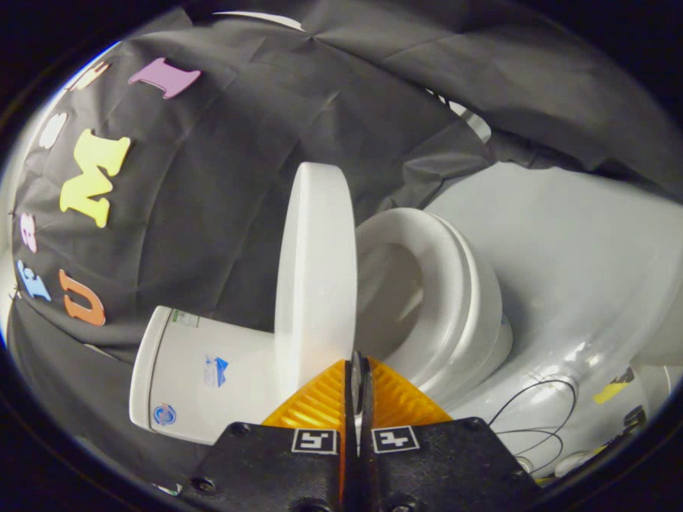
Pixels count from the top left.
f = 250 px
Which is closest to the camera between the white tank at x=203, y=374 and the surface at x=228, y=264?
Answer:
the white tank at x=203, y=374
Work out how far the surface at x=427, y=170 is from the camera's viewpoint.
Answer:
90.6 cm
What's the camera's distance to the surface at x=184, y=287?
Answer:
92.6 cm
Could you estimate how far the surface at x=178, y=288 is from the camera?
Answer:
91.6 cm
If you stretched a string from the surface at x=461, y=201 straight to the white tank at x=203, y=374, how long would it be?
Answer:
101.1 cm
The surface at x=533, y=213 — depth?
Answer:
53.2 cm
